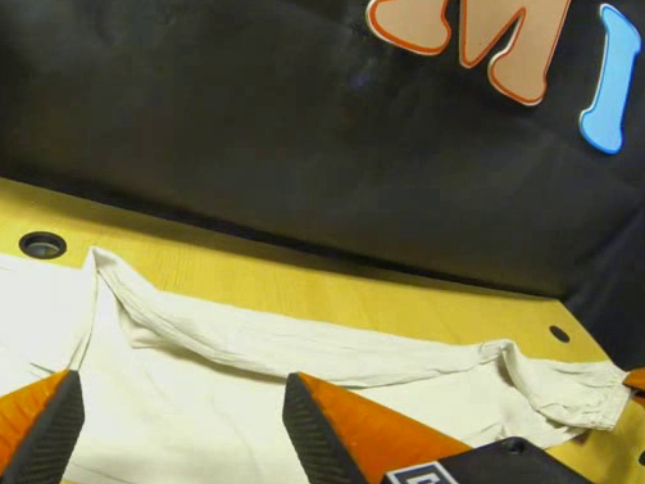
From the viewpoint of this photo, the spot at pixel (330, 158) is 440mm away.
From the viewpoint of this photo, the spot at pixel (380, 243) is 550mm away.
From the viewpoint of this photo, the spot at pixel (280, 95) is 375mm away.
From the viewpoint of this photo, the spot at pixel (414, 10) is 343mm away.
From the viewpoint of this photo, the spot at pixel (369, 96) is 399mm away.
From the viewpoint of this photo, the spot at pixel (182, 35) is 307mm away.
